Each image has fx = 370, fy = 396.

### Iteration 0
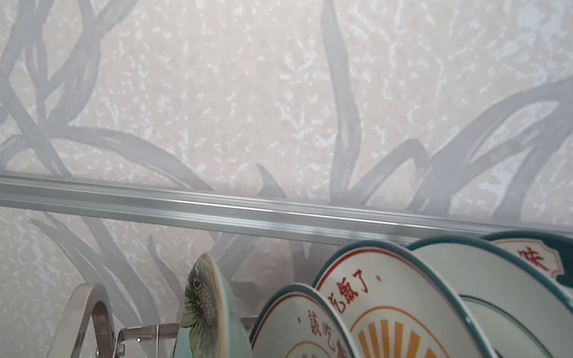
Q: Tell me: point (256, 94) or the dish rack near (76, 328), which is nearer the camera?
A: Should be the dish rack near (76, 328).
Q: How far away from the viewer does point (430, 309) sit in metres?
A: Close to 0.195 m.
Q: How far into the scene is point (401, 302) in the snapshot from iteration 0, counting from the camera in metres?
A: Maybe 0.223 m.

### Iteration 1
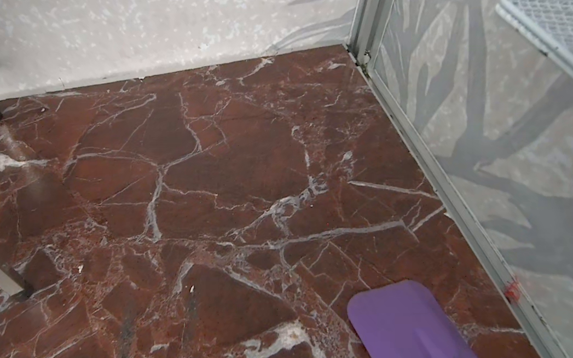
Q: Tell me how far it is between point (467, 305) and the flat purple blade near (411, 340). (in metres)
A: They're about 0.067 m apart.
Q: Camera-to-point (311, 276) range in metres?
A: Depth: 0.327 m.

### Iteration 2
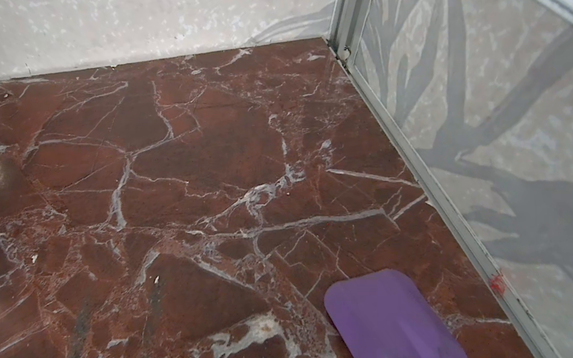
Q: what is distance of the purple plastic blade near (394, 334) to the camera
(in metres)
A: Maybe 0.260 m.
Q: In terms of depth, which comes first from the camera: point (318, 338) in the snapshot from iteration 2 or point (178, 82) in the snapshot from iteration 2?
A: Point (318, 338) in the snapshot from iteration 2, I think.
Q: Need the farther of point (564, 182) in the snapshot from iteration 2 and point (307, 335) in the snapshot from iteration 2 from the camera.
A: Point (564, 182) in the snapshot from iteration 2 is the more distant one.
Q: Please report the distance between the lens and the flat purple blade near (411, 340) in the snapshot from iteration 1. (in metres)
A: I'd say 0.291 m.
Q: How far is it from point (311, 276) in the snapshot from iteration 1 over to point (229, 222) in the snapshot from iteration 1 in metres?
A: 0.087 m
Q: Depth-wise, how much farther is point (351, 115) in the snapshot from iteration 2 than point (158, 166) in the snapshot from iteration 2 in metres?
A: My estimate is 0.075 m.
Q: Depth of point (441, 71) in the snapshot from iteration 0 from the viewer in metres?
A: Approximately 0.365 m.
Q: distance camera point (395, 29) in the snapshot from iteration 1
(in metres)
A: Close to 0.503 m.
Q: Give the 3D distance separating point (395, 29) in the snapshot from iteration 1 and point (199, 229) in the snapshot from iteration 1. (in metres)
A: I'd say 0.353 m.
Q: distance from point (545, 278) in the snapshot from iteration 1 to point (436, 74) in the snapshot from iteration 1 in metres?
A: My estimate is 0.216 m.
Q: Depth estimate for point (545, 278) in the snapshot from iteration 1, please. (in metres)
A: 0.368 m or so.
